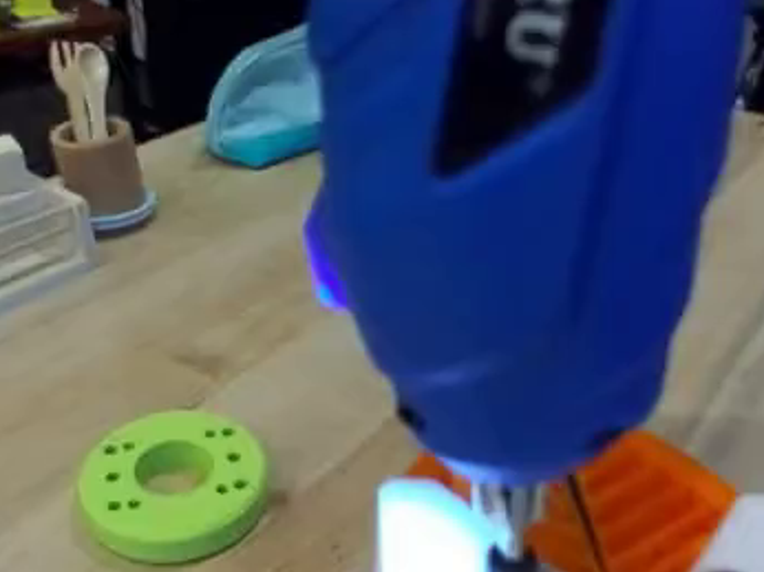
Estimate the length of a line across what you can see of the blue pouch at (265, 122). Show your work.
Real size ≈ 9.4 cm
Edges: (247, 49), (275, 162)
Size in pixels = √((275 − 247)² + (162 − 49)²) = 116 px
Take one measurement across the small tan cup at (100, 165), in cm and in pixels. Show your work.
Real size ≈ 5.5 cm
Edges: (60, 174), (135, 159)
Size in pixels = √((135 − 60)² + (174 − 159)²) = 76 px
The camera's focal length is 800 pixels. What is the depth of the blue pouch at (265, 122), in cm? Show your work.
Depth = focal length × real size / size in pixels = 800 × 9.4 / 116 = 64.8 cm
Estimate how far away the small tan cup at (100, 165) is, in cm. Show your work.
Depth = focal length × real size / size in pixels = 800 × 5.5 / 76 = 57.9 cm
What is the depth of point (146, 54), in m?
2.524
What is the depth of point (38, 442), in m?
0.424
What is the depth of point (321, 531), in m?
0.380
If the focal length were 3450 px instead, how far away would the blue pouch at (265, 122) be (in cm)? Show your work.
Depth = focal length × real size / size in pixels = 3450 × 9.4 / 116 = 279.6 cm
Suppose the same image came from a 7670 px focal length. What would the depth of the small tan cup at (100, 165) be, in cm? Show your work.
Depth = focal length × real size / size in pixels = 7670 × 5.5 / 76 = 555.1 cm
